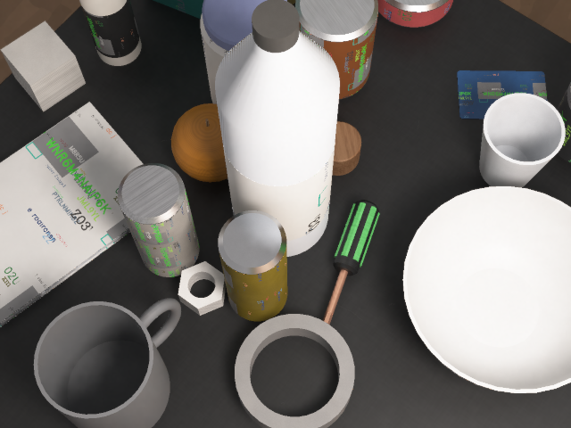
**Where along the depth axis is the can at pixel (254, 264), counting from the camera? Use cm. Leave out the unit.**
71.8

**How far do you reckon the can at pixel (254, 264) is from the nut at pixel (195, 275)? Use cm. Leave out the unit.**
13.7

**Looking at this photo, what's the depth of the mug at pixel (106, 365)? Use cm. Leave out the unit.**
82.1

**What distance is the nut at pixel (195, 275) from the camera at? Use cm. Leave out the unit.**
84.2

